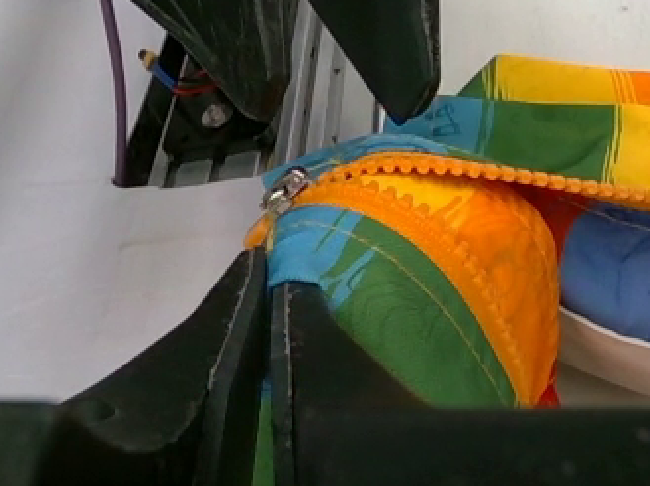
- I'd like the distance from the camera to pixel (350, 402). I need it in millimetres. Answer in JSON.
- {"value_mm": 81}
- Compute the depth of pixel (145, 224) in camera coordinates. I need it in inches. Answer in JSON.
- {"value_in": 17.1}
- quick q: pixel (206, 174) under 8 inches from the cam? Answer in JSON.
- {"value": false}
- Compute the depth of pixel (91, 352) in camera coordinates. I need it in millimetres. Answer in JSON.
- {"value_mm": 390}
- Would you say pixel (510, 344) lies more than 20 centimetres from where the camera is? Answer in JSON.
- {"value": false}
